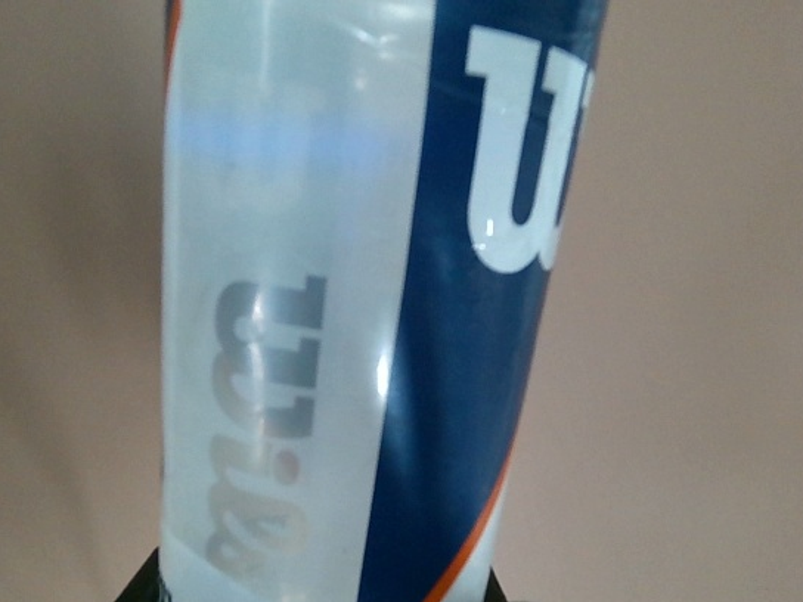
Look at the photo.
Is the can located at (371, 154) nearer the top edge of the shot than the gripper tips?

Yes

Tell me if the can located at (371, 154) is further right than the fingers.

Yes

